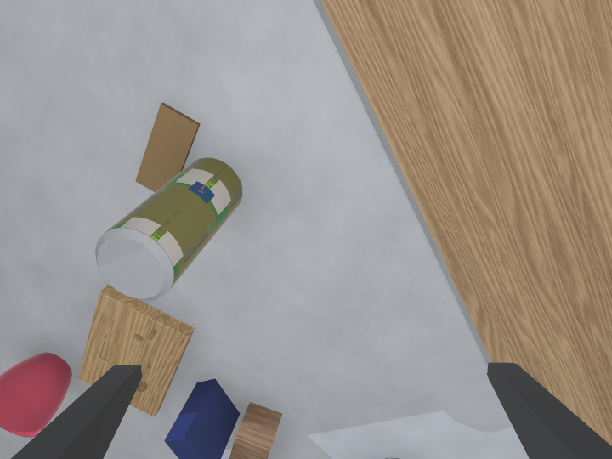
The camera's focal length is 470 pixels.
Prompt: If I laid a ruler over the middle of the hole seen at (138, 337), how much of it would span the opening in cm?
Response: 1.0cm

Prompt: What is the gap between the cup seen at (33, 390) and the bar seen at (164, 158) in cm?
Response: 27.6cm

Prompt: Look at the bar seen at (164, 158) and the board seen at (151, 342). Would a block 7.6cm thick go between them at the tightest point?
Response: Yep

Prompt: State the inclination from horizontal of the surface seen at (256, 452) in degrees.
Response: 0°

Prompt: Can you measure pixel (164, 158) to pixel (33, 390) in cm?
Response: 31.5cm

